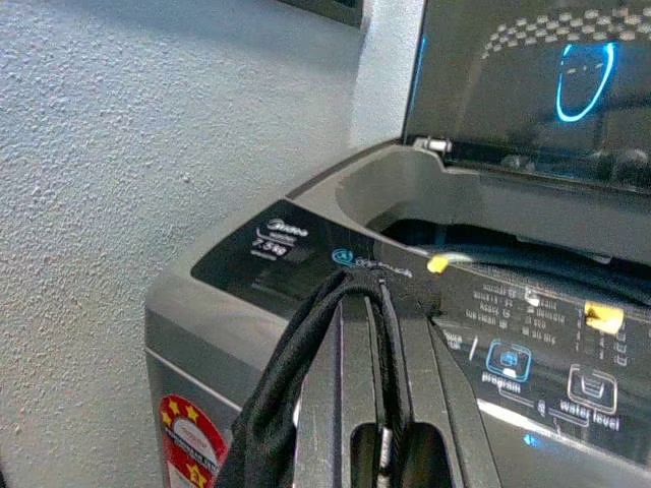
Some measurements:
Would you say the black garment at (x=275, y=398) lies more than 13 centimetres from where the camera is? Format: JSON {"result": false}
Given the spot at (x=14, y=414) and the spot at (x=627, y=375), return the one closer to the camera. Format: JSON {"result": "spot at (x=627, y=375)"}
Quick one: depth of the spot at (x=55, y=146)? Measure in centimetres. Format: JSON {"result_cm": 30.1}
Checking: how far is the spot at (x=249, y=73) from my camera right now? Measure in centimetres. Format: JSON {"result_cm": 46.2}
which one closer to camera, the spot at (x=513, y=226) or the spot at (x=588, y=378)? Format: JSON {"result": "spot at (x=588, y=378)"}
